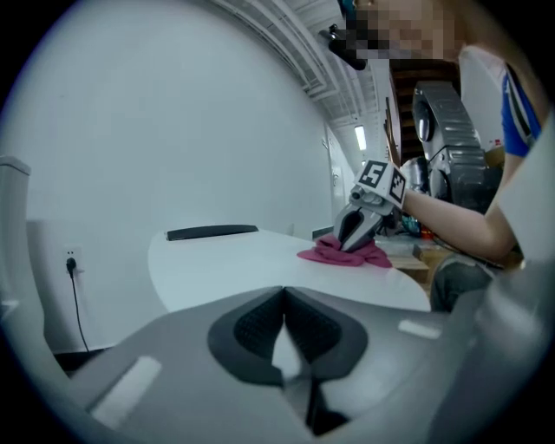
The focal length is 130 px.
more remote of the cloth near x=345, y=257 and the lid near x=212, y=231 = The lid.
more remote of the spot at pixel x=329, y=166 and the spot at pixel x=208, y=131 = The spot at pixel x=329, y=166.
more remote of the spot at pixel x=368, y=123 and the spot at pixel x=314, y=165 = The spot at pixel x=368, y=123.
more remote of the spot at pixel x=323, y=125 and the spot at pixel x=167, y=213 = The spot at pixel x=323, y=125.
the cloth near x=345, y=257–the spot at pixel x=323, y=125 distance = 2.86 metres.
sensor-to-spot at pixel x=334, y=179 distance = 2.30 metres.
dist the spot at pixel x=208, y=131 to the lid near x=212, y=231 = 0.59 metres.
